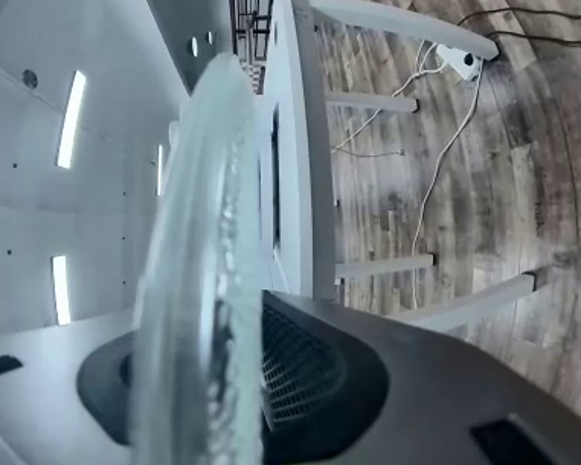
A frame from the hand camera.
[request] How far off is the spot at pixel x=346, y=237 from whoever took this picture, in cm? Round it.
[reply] 201
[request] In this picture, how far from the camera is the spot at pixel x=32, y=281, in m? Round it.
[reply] 1.76
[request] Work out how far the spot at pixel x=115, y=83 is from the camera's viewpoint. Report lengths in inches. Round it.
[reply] 99
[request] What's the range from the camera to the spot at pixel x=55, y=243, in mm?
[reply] 2140
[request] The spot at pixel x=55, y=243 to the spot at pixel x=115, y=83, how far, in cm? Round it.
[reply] 276
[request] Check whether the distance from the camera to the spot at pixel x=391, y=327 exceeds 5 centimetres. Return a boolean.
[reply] true
